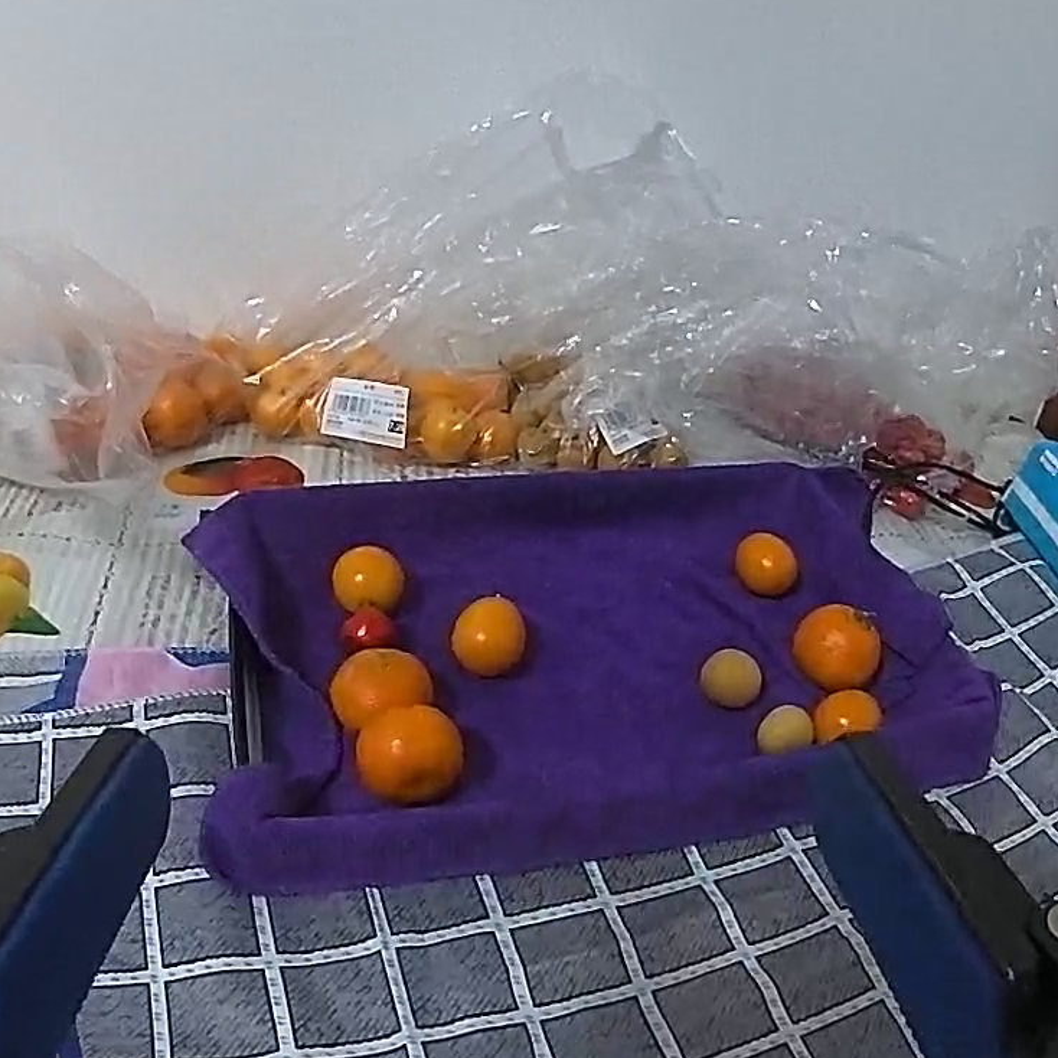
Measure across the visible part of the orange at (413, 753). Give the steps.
True size: about 4.1 cm
Edges: (355, 753), (463, 753)
Size in pixels = 463 - 355 = 108 px
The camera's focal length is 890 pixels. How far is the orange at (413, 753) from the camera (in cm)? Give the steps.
Distance from the camera = focal length * true size / size in pixels = 890 * 4.1 / 108 = 33.8 cm
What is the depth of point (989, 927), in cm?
7.2
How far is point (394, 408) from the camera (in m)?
0.536
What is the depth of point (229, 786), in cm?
29.5
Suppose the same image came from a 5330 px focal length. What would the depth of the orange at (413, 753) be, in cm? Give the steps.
Distance from the camera = focal length * true size / size in pixels = 5330 * 4.1 / 108 = 202.3 cm
